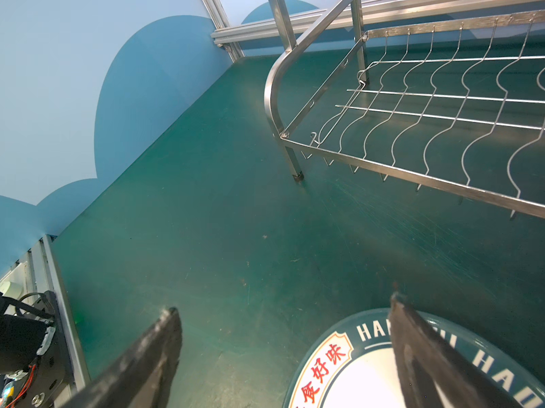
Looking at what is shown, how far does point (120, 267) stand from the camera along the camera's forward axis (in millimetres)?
415

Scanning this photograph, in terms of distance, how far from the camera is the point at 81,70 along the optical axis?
1.696 feet

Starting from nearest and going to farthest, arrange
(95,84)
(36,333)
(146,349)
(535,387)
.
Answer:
(146,349), (535,387), (36,333), (95,84)

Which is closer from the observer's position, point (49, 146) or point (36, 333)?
point (36, 333)

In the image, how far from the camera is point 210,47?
2.274 ft

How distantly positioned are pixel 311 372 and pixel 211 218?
256 millimetres

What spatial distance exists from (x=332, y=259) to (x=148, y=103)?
2.070 ft

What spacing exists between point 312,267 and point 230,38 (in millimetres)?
683

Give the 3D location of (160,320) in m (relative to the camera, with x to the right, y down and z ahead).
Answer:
(-0.041, 0.040, 0.087)

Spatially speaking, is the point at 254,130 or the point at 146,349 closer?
the point at 146,349

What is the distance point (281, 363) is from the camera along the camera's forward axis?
0.239 meters

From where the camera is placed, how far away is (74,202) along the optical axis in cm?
59.1

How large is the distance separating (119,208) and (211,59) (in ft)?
1.611

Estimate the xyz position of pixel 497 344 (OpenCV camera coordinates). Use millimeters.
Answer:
(181, 105, 185)

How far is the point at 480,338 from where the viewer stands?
0.591ft

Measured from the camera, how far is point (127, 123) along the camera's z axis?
609 mm

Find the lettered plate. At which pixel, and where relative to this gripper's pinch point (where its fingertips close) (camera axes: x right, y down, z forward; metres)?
[357,371], offset (0.073, 0.093, 0.113)

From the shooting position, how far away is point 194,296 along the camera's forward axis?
32.2cm
